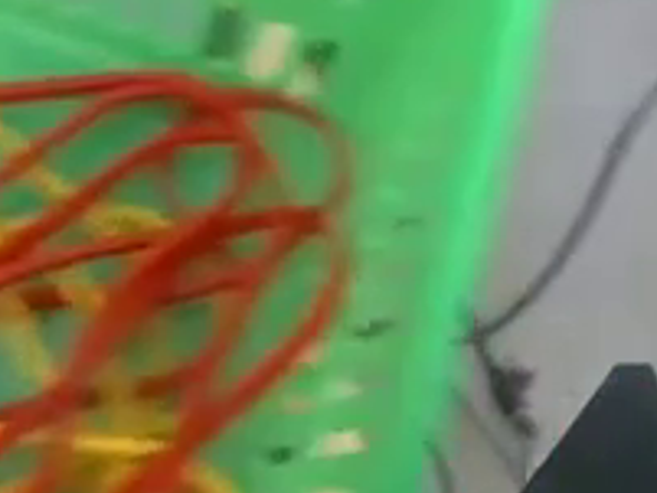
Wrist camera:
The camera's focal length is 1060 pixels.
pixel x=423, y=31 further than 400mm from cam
no
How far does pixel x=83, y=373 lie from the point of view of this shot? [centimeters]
15.0cm
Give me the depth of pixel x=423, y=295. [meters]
0.120m
